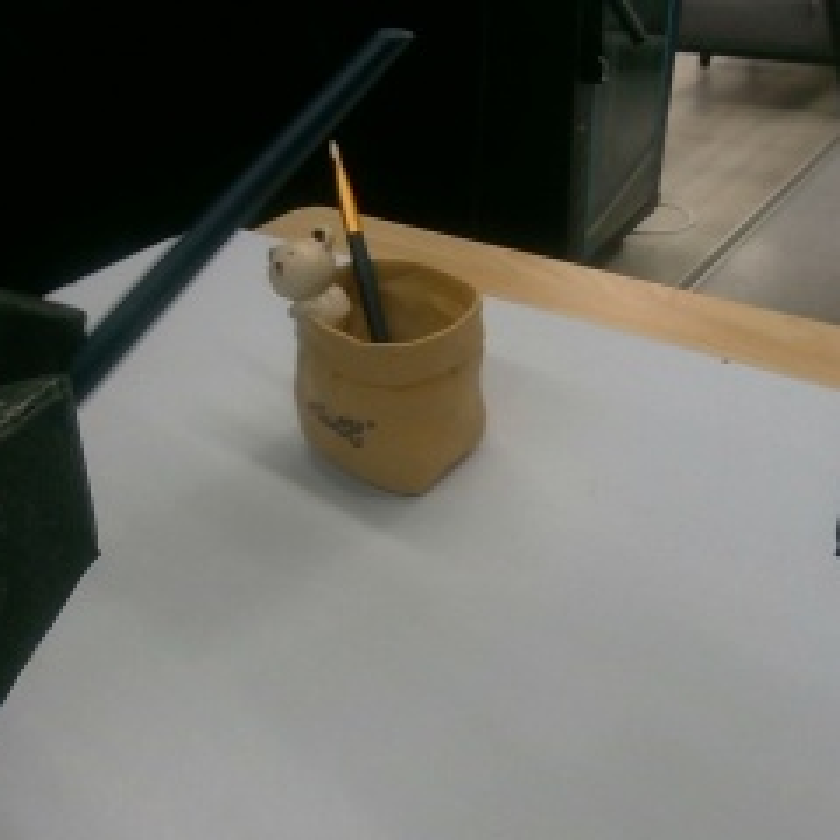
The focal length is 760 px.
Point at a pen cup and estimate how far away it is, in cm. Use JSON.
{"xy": [390, 397], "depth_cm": 29.4}
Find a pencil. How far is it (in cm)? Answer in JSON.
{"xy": [365, 267], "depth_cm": 32.6}
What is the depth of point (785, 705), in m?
0.237
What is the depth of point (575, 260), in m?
1.687
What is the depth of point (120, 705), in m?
0.254
